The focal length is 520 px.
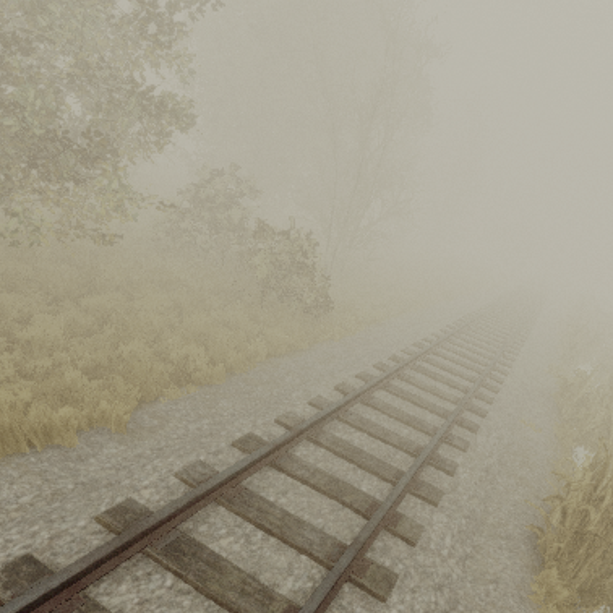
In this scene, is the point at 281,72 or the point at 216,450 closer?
the point at 216,450

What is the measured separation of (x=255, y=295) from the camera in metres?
14.0

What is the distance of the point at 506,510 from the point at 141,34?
10.7 metres

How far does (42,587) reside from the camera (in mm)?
3656

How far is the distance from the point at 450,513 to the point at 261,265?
345 inches

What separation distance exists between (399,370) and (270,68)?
68.0ft

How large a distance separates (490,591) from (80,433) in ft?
16.1

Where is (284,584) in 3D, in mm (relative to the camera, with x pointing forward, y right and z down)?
(4475, -175, 2456)

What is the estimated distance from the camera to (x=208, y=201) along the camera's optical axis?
16.5m

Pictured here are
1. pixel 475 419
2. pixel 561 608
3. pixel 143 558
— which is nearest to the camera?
pixel 143 558

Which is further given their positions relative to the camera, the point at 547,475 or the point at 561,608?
the point at 547,475

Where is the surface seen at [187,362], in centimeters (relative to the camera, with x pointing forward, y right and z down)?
(916, -198, 99)

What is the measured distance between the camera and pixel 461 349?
14.6 metres

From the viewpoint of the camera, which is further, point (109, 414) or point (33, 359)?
point (33, 359)

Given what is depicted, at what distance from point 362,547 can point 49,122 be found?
954 centimetres

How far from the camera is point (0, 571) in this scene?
3.92 m

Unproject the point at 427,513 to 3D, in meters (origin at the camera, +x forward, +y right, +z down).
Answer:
(6.11, 1.50, 2.55)

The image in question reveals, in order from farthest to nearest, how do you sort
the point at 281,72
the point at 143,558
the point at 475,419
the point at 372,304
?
the point at 281,72 > the point at 372,304 > the point at 475,419 > the point at 143,558

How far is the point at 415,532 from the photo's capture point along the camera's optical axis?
557 cm

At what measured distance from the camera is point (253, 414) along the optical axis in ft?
24.4

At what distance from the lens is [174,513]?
15.5 feet
